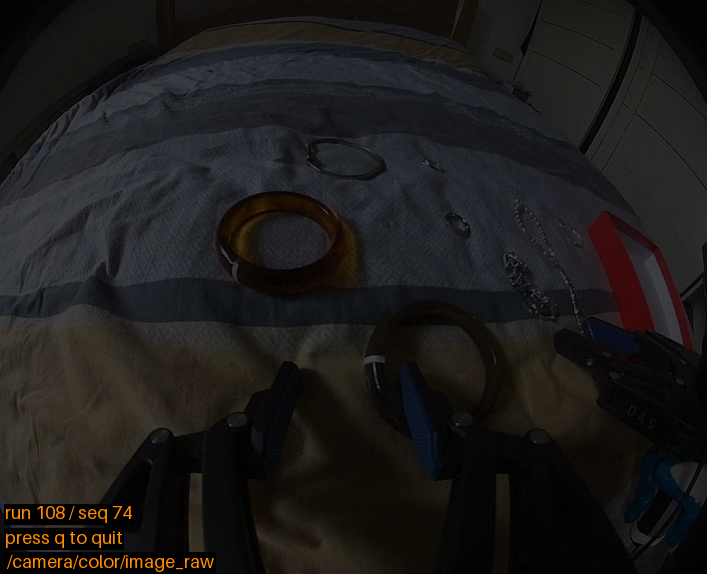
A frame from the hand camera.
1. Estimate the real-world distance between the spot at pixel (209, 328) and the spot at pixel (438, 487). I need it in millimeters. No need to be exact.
128 mm
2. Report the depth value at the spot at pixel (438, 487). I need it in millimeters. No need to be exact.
93 mm
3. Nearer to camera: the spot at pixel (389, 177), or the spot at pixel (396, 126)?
The spot at pixel (389, 177)
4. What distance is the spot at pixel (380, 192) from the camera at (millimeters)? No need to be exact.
190 mm
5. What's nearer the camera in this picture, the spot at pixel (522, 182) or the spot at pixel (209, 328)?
The spot at pixel (209, 328)
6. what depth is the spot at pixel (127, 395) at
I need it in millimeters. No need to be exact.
91 mm
